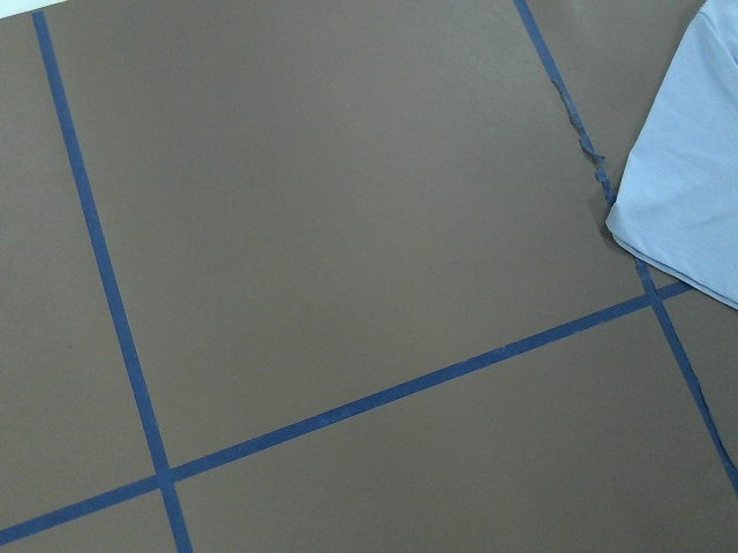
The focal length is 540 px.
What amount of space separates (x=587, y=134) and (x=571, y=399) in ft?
0.733

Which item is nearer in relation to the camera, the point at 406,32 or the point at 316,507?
the point at 316,507

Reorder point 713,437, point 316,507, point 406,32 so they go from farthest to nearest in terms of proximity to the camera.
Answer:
point 406,32
point 713,437
point 316,507

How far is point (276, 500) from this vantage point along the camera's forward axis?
38.7 cm

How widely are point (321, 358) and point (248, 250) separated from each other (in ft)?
0.335

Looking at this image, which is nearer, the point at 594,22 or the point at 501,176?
the point at 501,176

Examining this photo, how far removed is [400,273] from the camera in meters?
0.424

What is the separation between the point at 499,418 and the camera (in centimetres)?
40.8

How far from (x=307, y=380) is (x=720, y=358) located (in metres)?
0.328

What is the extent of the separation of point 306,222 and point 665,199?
0.985 feet

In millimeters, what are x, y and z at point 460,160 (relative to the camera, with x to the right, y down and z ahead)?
(76, -99, 446)

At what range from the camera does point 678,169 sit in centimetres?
45.6

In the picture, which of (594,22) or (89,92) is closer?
(89,92)

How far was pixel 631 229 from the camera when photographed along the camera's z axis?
43.9 cm

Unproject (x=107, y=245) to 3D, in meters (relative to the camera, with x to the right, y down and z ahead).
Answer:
(-0.202, -0.026, 0.414)

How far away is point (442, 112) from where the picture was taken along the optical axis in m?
0.453

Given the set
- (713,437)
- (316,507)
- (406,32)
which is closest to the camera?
(316,507)

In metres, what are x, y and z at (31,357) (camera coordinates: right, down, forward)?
(-0.249, 0.058, 0.395)

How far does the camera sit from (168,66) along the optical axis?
0.444 metres

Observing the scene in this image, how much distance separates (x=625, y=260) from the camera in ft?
1.440

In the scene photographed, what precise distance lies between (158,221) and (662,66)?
0.454 m

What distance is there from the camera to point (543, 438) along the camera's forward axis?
0.407 meters

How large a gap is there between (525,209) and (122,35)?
365 mm
